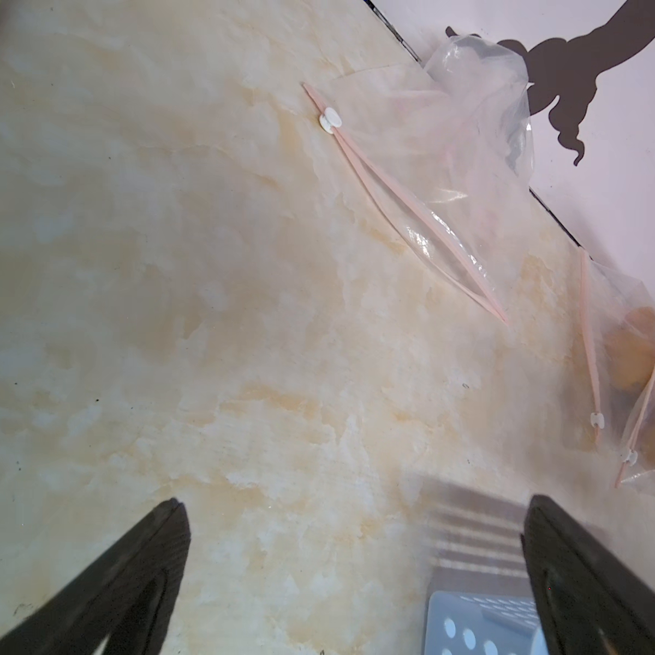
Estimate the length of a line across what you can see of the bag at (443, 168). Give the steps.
True span ≈ 25.1 cm
Opposite edges: (410, 64), (488, 309)
Span in pixels = √((488 − 410)² + (309 − 64)²) = 257 px
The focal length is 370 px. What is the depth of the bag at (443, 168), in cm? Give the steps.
Distance from the camera = focal length × true span ÷ span in pixels = 370 × 25.1 ÷ 257 = 36.1 cm
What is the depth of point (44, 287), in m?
0.161
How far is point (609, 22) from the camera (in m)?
0.368
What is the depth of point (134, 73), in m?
0.204
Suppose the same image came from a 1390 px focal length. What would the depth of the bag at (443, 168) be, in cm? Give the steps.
Distance from the camera = focal length × true span ÷ span in pixels = 1390 × 25.1 ÷ 257 = 135.8 cm
